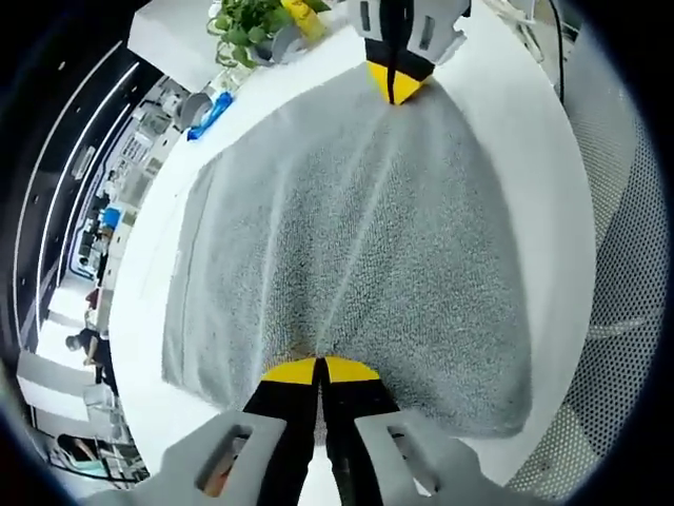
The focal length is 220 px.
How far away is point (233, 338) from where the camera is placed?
14.8 centimetres

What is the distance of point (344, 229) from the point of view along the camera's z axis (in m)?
0.13

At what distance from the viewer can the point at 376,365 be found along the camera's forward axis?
0.324 feet

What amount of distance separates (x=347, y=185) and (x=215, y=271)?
0.14 metres

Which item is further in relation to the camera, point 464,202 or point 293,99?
point 293,99

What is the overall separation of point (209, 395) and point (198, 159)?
439 millimetres

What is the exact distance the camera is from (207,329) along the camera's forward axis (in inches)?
6.63

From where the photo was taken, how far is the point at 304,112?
0.21 metres

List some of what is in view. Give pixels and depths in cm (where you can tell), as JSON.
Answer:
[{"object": "grey towel", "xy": [358, 232], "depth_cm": 12.7}, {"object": "potted plant", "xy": [244, 23]}]

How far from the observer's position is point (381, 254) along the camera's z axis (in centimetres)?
11.6

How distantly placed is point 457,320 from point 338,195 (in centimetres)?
10.4

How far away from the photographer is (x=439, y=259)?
10.1 cm

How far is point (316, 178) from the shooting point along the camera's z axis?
0.519ft

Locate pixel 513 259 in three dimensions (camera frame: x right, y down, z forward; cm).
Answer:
(9.3, 0.2, 8.4)

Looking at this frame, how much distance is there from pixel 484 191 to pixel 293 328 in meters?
0.14

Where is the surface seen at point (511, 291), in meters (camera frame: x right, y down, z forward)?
(0.088, 0.017, 0.079)

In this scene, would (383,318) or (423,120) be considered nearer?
(383,318)
